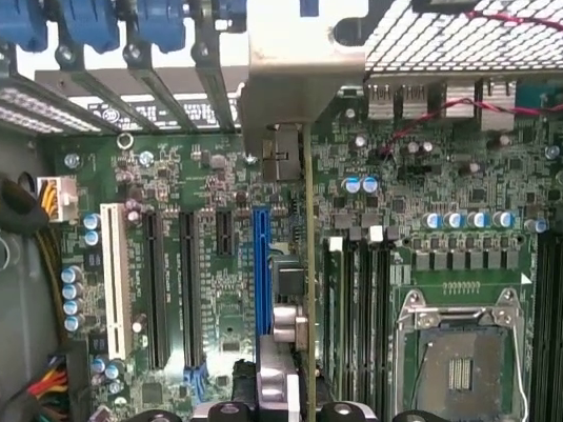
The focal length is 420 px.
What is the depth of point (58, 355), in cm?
21.9
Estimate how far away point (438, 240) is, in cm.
23.6
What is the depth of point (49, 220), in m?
0.209
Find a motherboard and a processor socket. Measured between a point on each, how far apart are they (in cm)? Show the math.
Motherboard: pixel (215, 178), depth: about 23.3 cm
Processor socket: pixel (462, 367), depth: about 24.2 cm
Difference in the image plane: about 18.2 cm
Depth difference = 24.2 - 23.3 = 0.9 cm
Straight-line distance = sqrt(difference in the image plane^2 + depth difference^2) = sqrt(18.2^2 + 0.9^2) = 18.2 cm
